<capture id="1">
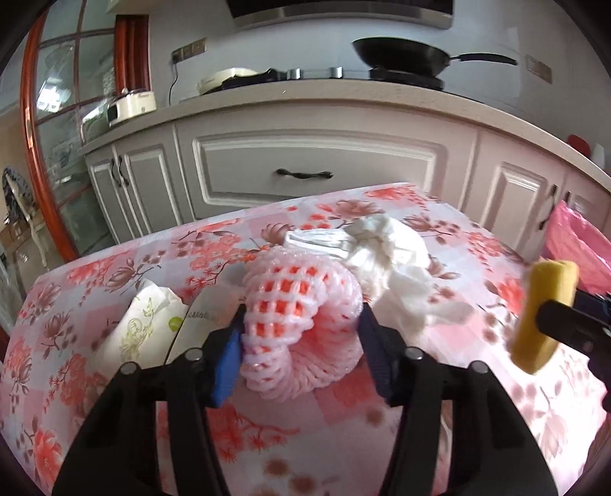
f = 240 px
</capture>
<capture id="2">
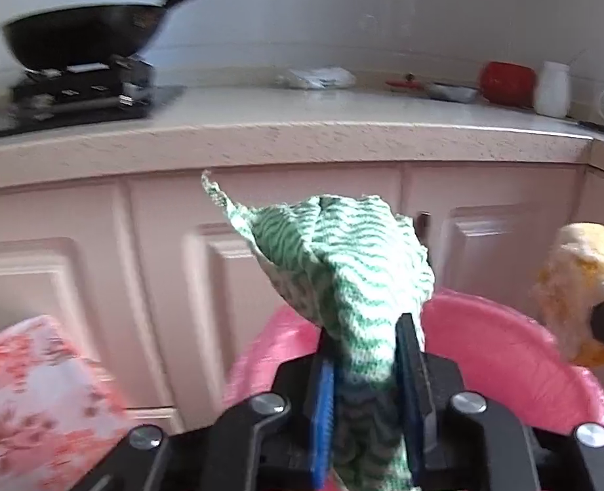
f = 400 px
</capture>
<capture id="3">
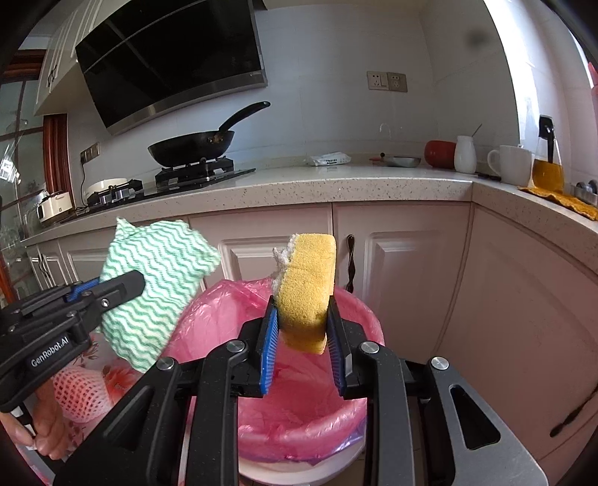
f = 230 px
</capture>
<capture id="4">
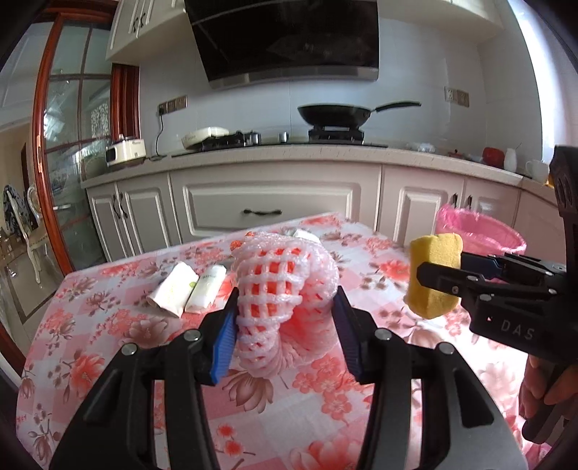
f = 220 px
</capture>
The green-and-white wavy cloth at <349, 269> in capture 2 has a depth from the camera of 112 mm.
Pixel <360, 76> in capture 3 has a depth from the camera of 751 mm.
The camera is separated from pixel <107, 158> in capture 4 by 975 mm.
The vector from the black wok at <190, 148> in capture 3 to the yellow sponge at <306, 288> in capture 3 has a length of 650 mm.
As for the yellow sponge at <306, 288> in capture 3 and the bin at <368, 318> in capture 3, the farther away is the bin.
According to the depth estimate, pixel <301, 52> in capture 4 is 797 mm from the camera.
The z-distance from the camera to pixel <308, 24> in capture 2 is 850 mm.
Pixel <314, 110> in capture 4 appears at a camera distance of 728 mm.
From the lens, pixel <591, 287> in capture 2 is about 146 mm away.
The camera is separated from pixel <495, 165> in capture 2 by 442 mm.
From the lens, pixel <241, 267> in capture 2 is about 444 mm away.
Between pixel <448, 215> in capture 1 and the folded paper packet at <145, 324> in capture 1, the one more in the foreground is the folded paper packet at <145, 324> in capture 1.
